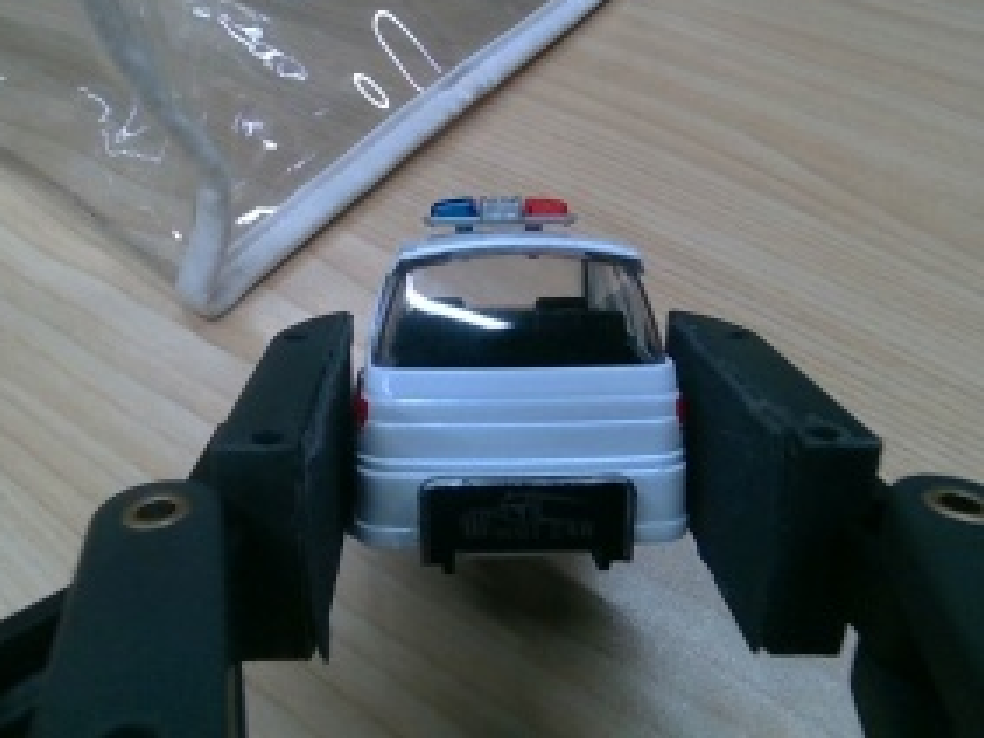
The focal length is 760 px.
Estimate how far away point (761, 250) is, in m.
0.176
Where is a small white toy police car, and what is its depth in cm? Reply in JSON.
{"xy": [520, 403], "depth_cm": 8.2}
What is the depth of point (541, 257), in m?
0.090
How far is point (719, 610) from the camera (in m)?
0.120
